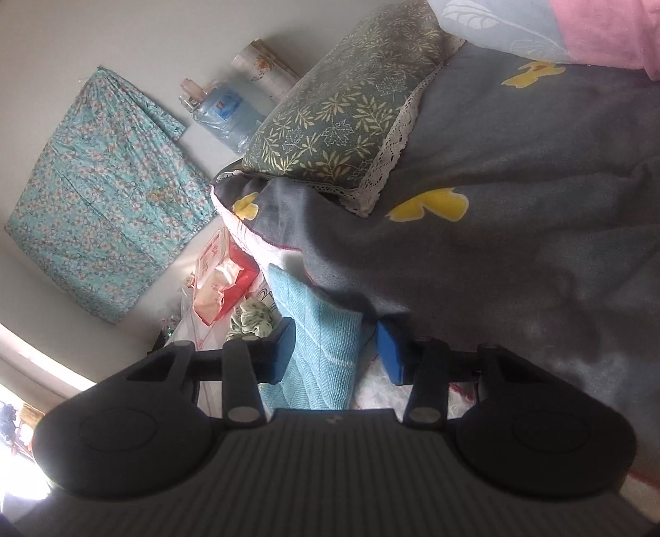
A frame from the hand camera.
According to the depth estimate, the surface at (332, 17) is 1.51 metres from the camera.
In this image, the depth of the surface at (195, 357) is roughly 0.08 metres.
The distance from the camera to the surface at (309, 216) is 0.20 metres.
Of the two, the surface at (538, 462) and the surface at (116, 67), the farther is the surface at (116, 67).
